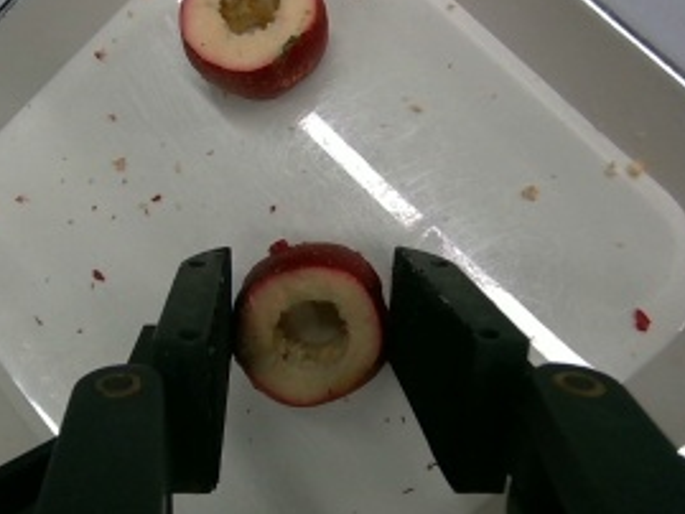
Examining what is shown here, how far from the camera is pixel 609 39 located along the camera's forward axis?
105 millimetres

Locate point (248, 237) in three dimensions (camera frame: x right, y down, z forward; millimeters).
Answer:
(-21, -4, 119)

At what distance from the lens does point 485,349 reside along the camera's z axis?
0.069 meters

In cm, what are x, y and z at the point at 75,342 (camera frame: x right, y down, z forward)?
(-6.1, 2.0, 11.9)

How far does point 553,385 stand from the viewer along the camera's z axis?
2.64 inches

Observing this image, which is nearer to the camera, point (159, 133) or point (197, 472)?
point (197, 472)

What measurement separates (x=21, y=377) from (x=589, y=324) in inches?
4.84

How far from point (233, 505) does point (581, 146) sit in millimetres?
103

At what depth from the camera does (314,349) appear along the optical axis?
10.0cm

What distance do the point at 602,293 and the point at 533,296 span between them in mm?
13

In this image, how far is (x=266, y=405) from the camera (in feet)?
0.383

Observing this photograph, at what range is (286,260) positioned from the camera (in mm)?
99

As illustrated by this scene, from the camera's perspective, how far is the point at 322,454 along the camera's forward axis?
11.6 centimetres

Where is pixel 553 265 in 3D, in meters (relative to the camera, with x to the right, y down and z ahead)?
(0.041, 0.002, 0.117)

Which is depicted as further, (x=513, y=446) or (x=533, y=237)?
(x=533, y=237)

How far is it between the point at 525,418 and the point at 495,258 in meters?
0.054

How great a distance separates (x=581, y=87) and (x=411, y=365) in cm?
6.6

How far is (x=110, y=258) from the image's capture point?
120 mm

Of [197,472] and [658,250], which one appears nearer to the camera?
[197,472]

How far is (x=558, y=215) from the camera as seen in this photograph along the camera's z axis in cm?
11.7

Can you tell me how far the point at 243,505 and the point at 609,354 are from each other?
0.262 ft
